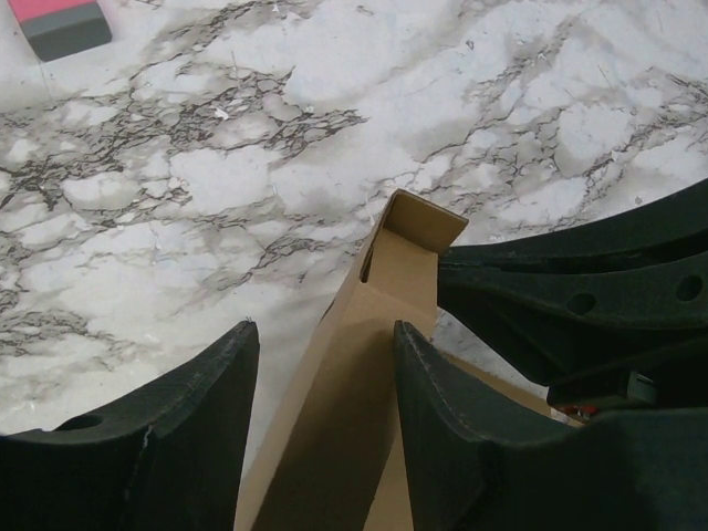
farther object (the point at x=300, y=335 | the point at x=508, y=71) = The point at x=508, y=71.
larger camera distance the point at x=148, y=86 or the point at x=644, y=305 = The point at x=148, y=86.
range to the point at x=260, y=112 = 29.9 cm.
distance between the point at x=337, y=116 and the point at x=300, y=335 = 14.2 cm.
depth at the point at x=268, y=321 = 27.2 cm.
